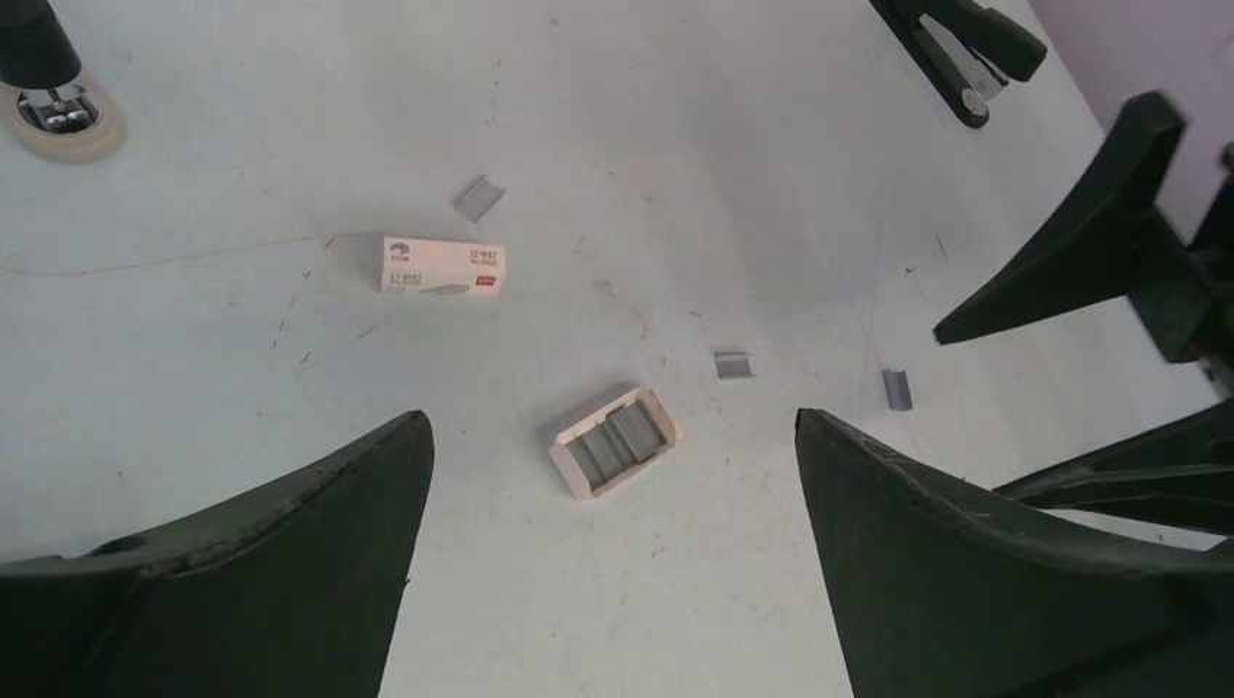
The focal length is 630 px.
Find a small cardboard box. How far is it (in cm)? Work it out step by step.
Pixel: (430, 268)
Endpoints: (383, 264), (505, 272)
Span in the image = √((505 − 383)² + (272 − 264)²) = 122 px
Real span ≈ 5.3 cm
Distance from the camera = focal length × real span / span in the image = 630 × 5.3 / 122 = 27.4 cm
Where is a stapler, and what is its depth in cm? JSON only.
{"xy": [974, 51], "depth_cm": 52.8}
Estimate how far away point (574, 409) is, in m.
0.31
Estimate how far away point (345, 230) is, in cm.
29.9
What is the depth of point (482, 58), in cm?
36.8
